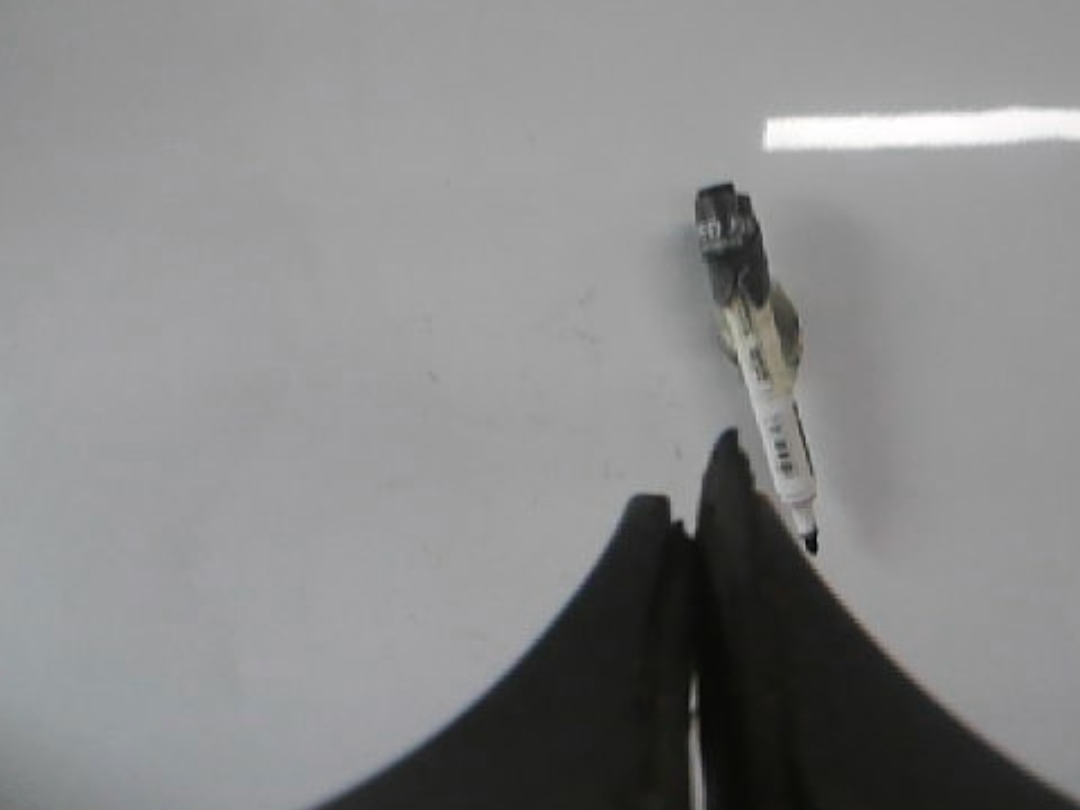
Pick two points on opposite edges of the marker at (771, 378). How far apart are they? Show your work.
True size ≈ 13.7 cm
Edges: (723, 186), (815, 552)
Size in the image = sqrt((815 - 723)^2 + (552 - 186)^2) = 377 px
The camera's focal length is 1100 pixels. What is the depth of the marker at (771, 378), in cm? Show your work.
Depth = focal length * true size / size in the image = 1100 * 13.7 / 377 = 40.0 cm
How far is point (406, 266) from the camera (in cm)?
39.1
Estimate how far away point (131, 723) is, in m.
0.412
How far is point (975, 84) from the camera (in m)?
0.388
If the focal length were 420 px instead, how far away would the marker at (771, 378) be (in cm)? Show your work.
Depth = focal length * true size / size in the image = 420 * 13.7 / 377 = 15.3 cm
